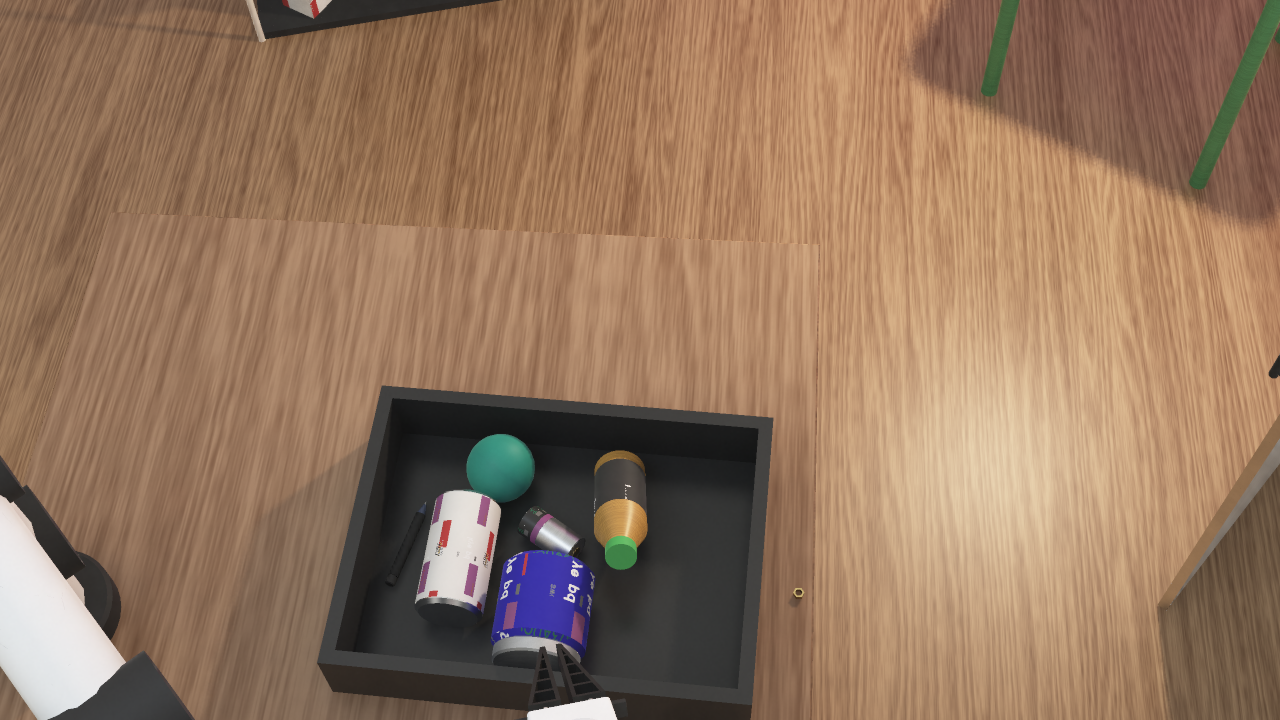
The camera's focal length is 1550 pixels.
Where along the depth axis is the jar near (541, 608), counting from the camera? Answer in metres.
Roughly 1.43 m.
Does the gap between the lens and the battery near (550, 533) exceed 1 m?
Yes.
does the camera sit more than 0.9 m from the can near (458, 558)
Yes.
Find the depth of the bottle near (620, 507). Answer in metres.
Roughly 1.48 m.
